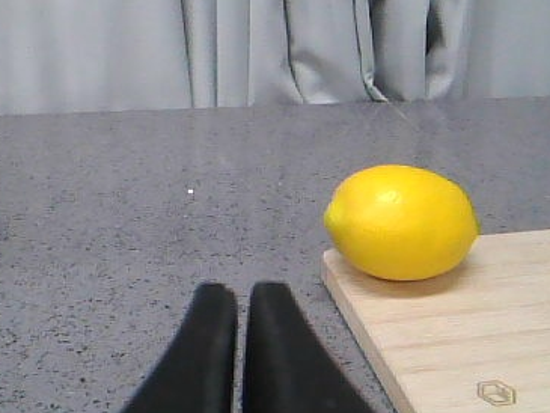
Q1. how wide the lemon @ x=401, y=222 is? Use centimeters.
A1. 8.3 centimeters

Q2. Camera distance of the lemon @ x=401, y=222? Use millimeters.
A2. 385 millimeters

